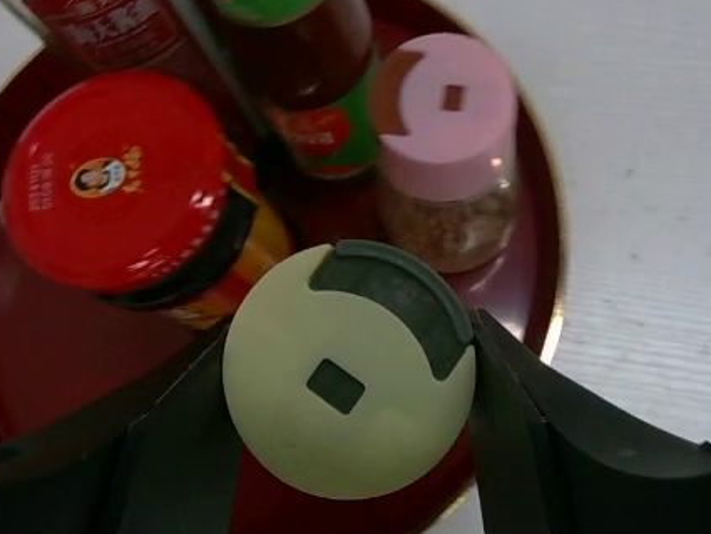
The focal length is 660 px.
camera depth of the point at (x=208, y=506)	10.6 centimeters.
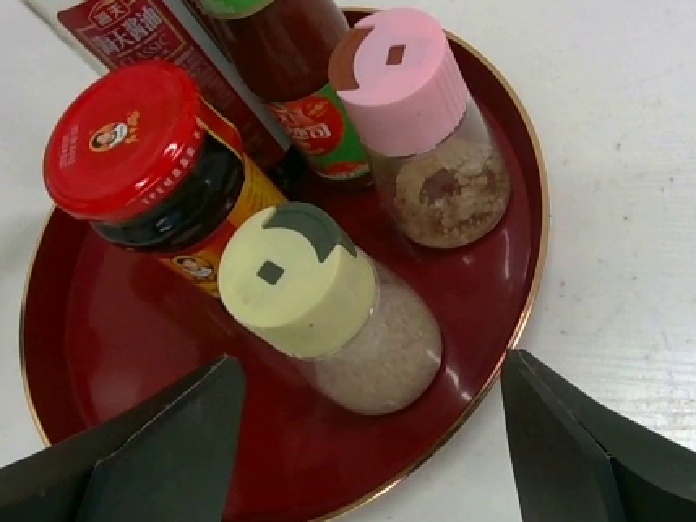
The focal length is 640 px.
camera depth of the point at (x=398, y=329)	25.4 centimeters.
